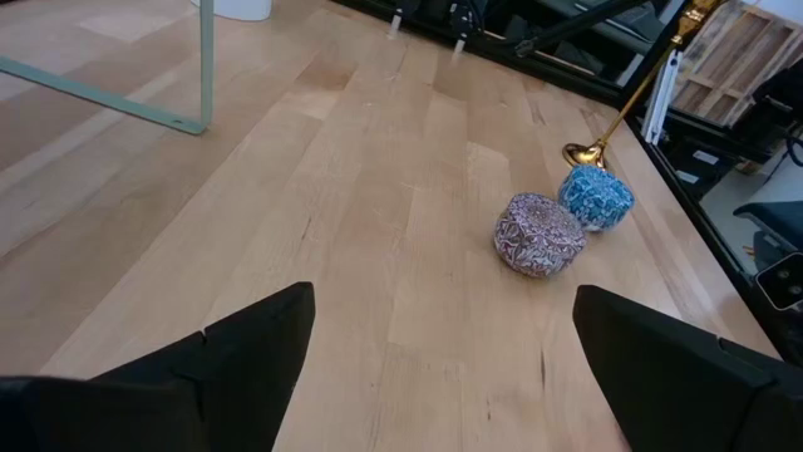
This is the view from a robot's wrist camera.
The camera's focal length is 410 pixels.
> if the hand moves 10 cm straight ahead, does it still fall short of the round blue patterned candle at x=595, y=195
Yes.
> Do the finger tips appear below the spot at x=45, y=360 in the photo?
No.
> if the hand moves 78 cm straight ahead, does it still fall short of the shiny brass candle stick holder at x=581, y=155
No.
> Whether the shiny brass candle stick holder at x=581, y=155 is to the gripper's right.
Yes.
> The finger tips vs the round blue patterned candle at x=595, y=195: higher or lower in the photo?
Lower.
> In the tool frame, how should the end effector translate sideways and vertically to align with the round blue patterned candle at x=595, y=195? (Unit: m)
0.161 m right, 0.040 m down.
